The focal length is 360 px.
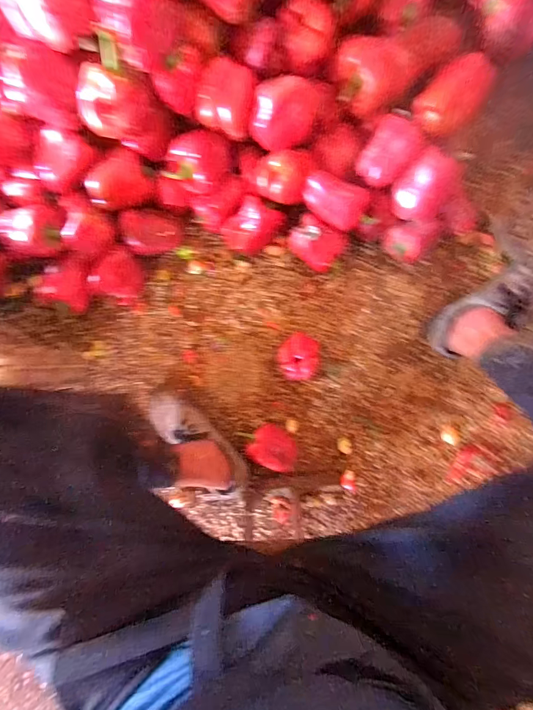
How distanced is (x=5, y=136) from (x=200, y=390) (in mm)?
580

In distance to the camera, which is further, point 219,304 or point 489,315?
point 219,304

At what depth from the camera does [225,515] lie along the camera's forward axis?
2.407ft

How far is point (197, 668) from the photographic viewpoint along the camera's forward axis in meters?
0.279

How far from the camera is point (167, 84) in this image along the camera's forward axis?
57.5 centimetres

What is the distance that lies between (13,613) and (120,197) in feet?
2.086

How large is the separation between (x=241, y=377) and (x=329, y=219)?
0.347 m

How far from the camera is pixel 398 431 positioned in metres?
0.711

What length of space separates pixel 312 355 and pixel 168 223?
1.289 ft

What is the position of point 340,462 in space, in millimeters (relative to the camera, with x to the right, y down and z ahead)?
(149, 215, 711)

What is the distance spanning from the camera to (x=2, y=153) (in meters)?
0.643

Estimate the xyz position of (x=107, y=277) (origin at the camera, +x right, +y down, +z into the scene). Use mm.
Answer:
(-314, -154, 701)

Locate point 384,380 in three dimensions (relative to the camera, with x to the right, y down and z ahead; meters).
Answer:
(0.238, 0.052, 0.715)

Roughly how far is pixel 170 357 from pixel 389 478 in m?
0.512

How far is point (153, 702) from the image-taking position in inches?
11.12

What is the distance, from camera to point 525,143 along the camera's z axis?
2.110 ft

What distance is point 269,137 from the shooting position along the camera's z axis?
615 mm

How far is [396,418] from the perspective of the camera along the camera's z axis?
71.1 centimetres

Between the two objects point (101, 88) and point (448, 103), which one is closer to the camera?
point (101, 88)

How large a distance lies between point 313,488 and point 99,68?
804 millimetres

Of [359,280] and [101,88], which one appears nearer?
[101,88]
